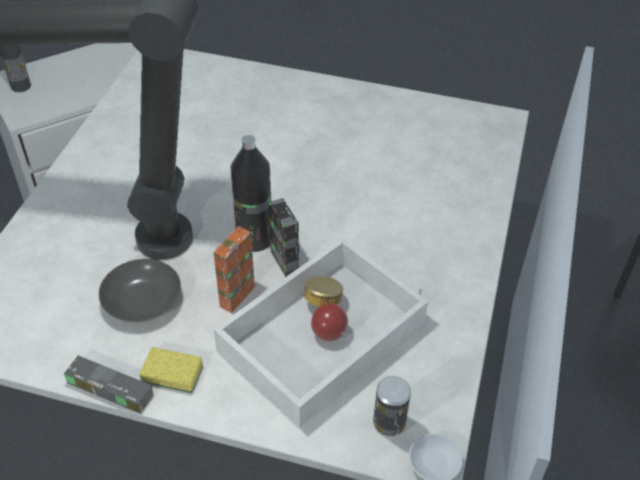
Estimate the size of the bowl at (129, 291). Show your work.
Actual size: about 17.9 cm
Endpoints: (99, 291), (180, 291)
Size in pixels = 180 - 99 = 81 px
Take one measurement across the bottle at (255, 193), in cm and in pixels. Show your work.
Actual size: about 8.2 cm
Endpoints: (233, 195), (270, 192)
Size in pixels = sqrt((270 - 233)^2 + (195 - 192)^2) = 37 px
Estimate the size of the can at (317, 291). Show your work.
Actual size: about 8.3 cm
Endpoints: (304, 291), (342, 291)
Size in pixels = 342 - 304 = 38 px
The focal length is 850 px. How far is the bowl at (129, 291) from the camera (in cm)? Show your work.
Distance = focal length * actual size / size in pixels = 850 * 17.9 / 81 = 187.8 cm
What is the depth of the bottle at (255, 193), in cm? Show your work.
Distance = focal length * actual size / size in pixels = 850 * 8.2 / 37 = 188.4 cm
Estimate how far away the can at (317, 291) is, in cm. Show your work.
Distance = focal length * actual size / size in pixels = 850 * 8.3 / 38 = 185.7 cm
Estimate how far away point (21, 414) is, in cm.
264.5
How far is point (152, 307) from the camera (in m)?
1.882
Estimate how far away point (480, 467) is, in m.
2.542
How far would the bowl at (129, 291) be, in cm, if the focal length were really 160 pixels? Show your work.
Distance = focal length * actual size / size in pixels = 160 * 17.9 / 81 = 35.4 cm
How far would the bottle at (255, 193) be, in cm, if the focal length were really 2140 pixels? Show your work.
Distance = focal length * actual size / size in pixels = 2140 * 8.2 / 37 = 474.3 cm
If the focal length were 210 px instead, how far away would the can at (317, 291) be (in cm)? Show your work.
Distance = focal length * actual size / size in pixels = 210 * 8.3 / 38 = 45.9 cm
